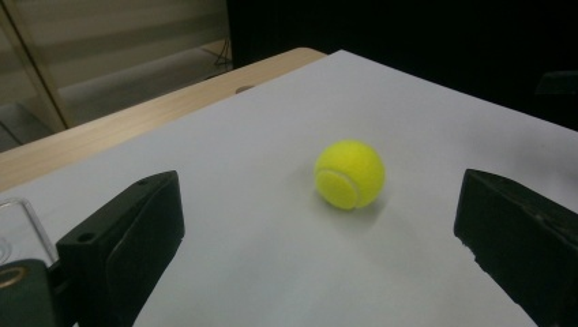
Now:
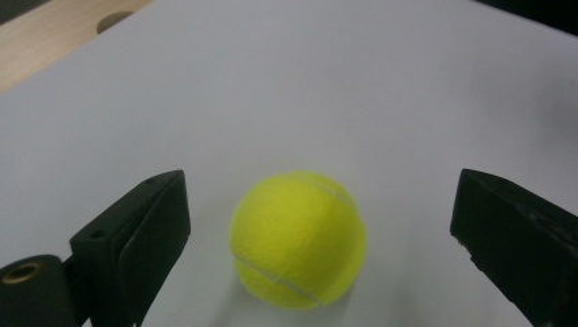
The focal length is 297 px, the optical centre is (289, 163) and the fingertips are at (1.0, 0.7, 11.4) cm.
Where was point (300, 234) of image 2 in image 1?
[354, 157]
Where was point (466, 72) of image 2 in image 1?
[463, 133]
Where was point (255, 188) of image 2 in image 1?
[331, 146]
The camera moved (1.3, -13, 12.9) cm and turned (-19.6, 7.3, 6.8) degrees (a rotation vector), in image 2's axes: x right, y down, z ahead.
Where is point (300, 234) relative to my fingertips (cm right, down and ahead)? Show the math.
Match in image 1: (354, 157)
Lens distortion: small
Corrected for the turn = (354, 157) rotated by (19.6, -7.3, -6.8) degrees = (311, 46)
Disparity in y = 46 - 234 = -188 px
Pixels from centre = 46 - 163 = -117 px
Depth = (focal length · move down - pixels from centre · move ahead) / disparity = (297 · (-13) - (-117) · 12.9) / (-188) = (-3861 - (-1509.3)) / (-188) = -2351.7 / (-188) = 12.5 cm
Right of the camera = (x - centre x) · depth / focal length = (300 - 289) · 12.5 / 297 = 0.5 cm
Down from the camera = (y - centre y) · depth / focal length = (234 - 163) · 12.5 / 297 = 3.0 cm
Offset = (right, down, depth) - fingertips = (0.5, 3.0, 12.5) - (1.0, 0.7, 11.4) = (-0.5, 2.3, 1.1) cm
Between the fingers? no
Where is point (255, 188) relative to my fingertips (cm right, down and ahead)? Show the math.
Match in image 1: (331, 146)
Lens distortion: small
Corrected for the turn = (331, 146) rotated by (19.6, -7.3, -6.8) degrees = (286, 35)
Disparity in y = 35 - 188 = -153 px
Pixels from centre = 35 - 163 = -128 px
Depth = (focal length · move down - pixels from centre · move ahead) / disparity = (297 · (-13) - (-128) · 12.9) / (-153) = (-3861 - (-1651.2)) / (-153) = -2209.8 / (-153) = 14.4 cm
Right of the camera = (x - centre x) · depth / focal length = (255 - 289) · 14.4 / 297 = -1.6 cm
Down from the camera = (y - centre y) · depth / focal length = (188 - 163) · 14.4 / 297 = 1.2 cm
Offset = (right, down, depth) - fingertips = (-1.6, 1.2, 14.4) - (1.0, 0.7, 11.4) = (-2.6, 0.5, 3.0) cm
Between the fingers? no
